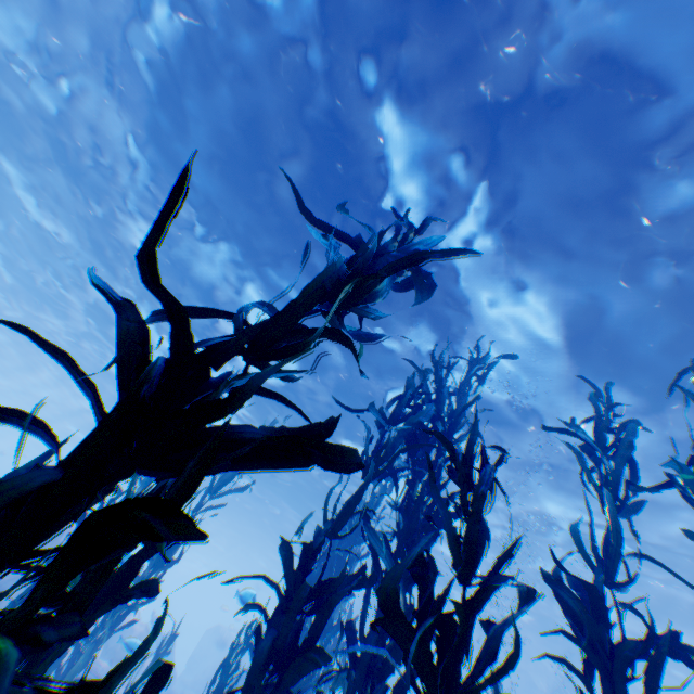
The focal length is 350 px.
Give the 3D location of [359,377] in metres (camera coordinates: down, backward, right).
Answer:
(1.20, -13.49, 0.48)

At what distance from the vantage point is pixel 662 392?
904 centimetres

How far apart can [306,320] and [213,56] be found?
304 inches

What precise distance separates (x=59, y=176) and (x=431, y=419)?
17.1 m

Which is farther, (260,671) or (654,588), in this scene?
(654,588)

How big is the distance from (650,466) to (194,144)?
16.8 metres

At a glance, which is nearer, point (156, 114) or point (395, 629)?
point (395, 629)

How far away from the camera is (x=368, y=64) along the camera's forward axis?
742 centimetres

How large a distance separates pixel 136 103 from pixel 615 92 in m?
12.1

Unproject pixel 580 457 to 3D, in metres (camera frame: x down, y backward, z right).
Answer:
(1.22, -3.85, 2.59)

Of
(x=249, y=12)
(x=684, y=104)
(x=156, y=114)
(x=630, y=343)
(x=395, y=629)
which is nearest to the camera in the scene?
(x=395, y=629)

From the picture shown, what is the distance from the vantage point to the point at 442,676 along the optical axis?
1714 millimetres

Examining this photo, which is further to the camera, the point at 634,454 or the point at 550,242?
the point at 634,454

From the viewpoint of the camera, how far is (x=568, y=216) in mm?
7582

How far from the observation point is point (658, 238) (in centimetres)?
717

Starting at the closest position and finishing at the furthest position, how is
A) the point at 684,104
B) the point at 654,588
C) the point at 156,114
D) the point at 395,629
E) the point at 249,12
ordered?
the point at 395,629 < the point at 684,104 < the point at 249,12 < the point at 156,114 < the point at 654,588

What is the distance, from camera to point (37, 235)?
1683 cm

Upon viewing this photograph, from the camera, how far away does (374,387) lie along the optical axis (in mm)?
13477

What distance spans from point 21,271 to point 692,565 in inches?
1335

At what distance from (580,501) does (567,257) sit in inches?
376

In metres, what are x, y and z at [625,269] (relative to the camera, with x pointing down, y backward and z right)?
(-1.73, -7.75, 6.21)

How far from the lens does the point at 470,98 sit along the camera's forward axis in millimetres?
7062

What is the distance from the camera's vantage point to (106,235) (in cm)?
1462
